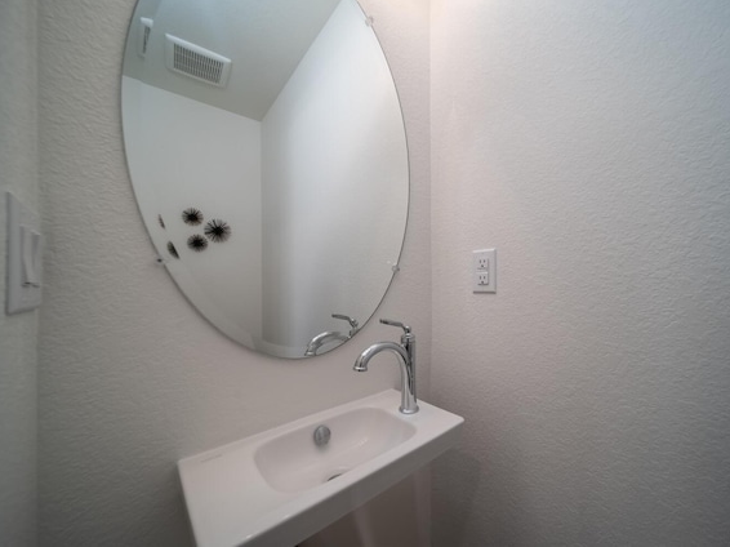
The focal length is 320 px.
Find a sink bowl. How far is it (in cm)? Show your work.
Pixel: (330, 457)
Edges: (261, 472), (406, 422)
Apparent size = sqrt((406 - 261)^2 + (472 - 422)^2) = 153 px
Physical size: about 27.6 cm
Distance from the camera = focal length * physical size / apparent size = 320 * 27.6 / 153 = 57.7 cm
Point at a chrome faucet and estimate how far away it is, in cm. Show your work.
Pixel: (403, 360)
Edges: (381, 320), (414, 412)
Apparent size = sqrt((414 - 381)^2 + (412 - 320)^2) = 98 px
Physical size: about 18.4 cm
Distance from the camera = focal length * physical size / apparent size = 320 * 18.4 / 98 = 60.1 cm
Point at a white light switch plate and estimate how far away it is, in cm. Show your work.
Pixel: (22, 258)
Edges: (13, 195), (23, 311)
Apparent size = sqrt((23 - 13)^2 + (311 - 195)^2) = 116 px
Physical size: about 12.4 cm
Distance from the camera = focal length * physical size / apparent size = 320 * 12.4 / 116 = 34.2 cm
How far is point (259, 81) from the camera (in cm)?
56.9
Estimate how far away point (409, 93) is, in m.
0.734
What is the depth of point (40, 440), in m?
0.391
